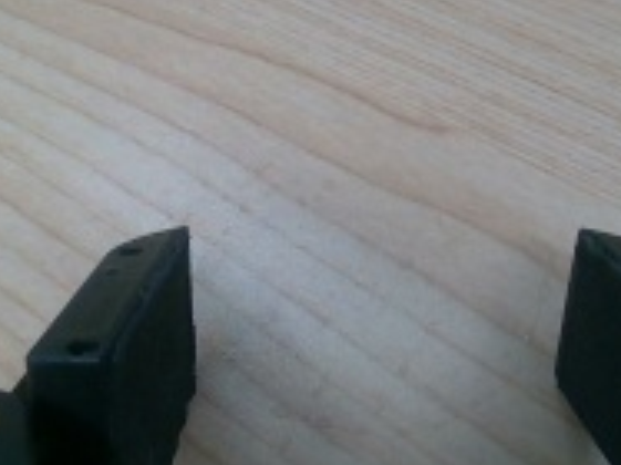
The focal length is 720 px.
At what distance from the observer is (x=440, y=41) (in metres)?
0.15

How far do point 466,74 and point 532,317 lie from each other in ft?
0.17

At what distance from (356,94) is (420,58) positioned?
0.051 ft

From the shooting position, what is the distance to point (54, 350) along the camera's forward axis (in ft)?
0.22

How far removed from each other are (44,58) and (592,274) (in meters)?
0.11

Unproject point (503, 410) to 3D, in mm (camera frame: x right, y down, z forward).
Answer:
(29, 26, 106)

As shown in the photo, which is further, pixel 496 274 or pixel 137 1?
pixel 137 1

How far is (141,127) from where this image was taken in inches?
5.32

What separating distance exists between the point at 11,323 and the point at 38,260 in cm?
1.2

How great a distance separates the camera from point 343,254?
0.12 meters

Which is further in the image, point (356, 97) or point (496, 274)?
point (356, 97)

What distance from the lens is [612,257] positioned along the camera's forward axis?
8.5cm

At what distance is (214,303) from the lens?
0.12 meters

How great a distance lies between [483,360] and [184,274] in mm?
49

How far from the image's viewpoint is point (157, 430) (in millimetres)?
78

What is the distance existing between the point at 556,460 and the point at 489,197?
0.04 meters

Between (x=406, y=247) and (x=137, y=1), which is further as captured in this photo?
(x=137, y=1)

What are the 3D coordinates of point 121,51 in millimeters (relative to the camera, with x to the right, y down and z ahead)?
(-38, -36, 145)

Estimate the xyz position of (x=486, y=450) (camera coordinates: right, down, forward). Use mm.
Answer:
(25, 31, 103)

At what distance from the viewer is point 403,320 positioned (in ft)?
0.38

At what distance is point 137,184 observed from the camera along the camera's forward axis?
0.13 meters
